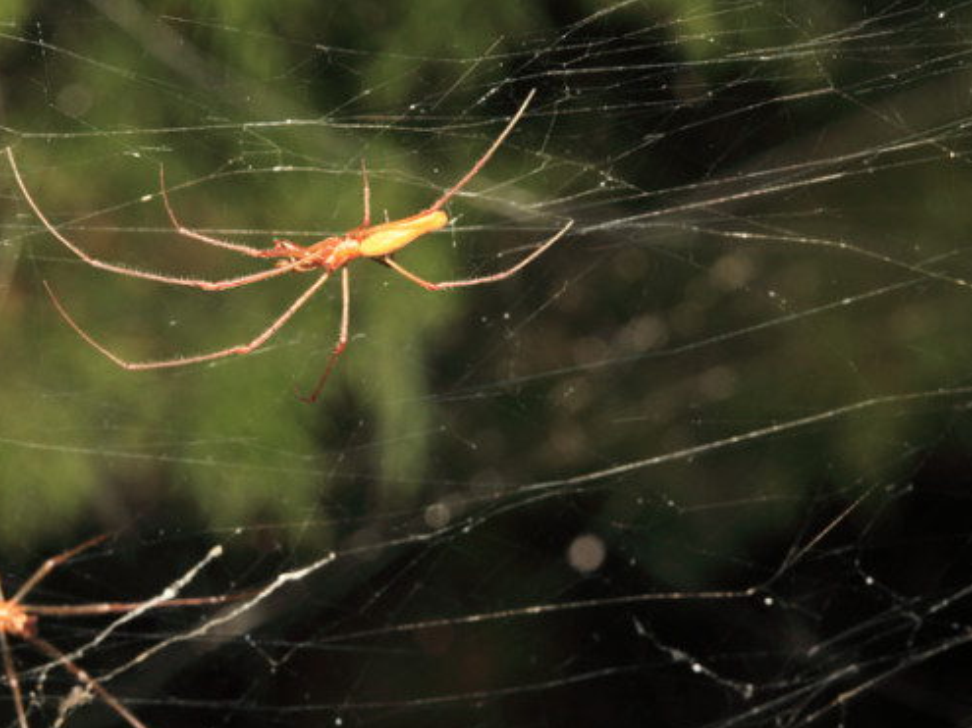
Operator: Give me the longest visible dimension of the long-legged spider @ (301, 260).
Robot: 4.3 cm
